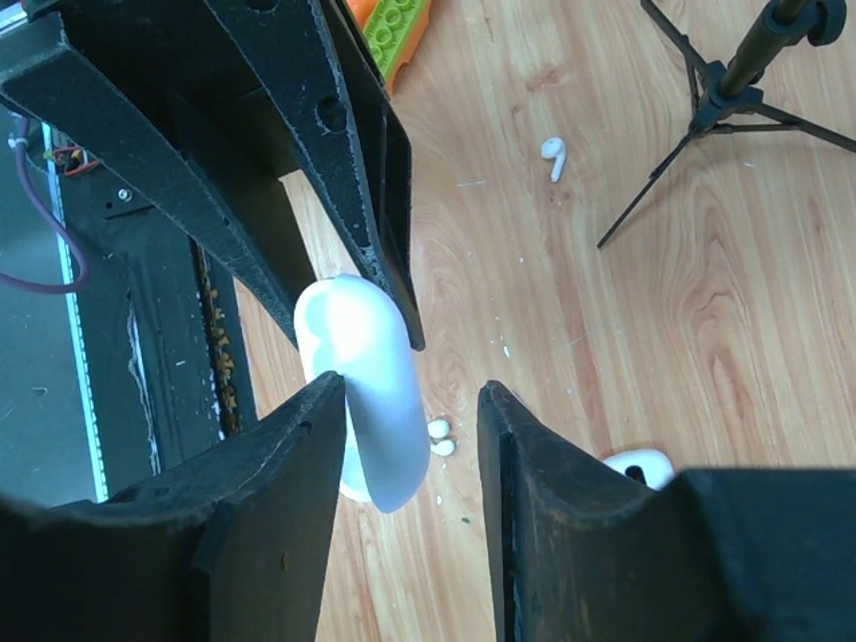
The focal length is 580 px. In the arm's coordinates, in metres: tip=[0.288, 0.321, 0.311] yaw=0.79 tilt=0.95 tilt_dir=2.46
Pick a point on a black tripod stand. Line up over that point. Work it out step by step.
Black tripod stand: pixel (759, 50)
Going straight down, the gripper lands at: (411, 386)
Error right in the image ~ 0.149 m
Error up in the image ~ 0.158 m
Image right, in the arm's axes = (cos(yaw), sin(yaw)) = (cos(0.79), sin(0.79)) = (0.704, 0.710)
Image up, in the arm's axes = (-sin(yaw), cos(yaw)) = (-0.710, 0.704)
Move = error right * image right + error up * image up = 0.149 * (0.704, 0.710) + 0.158 * (-0.710, 0.704) = (-0.007, 0.217) m
New position = tip + move = (0.288, 0.321) + (-0.007, 0.217) = (0.281, 0.538) m
Distance to move = sqrt((-0.007)**2 + 0.217**2) = 0.217 m
Lined up before the move (within 0.02 m)? 0.217 >= 0.02, so no
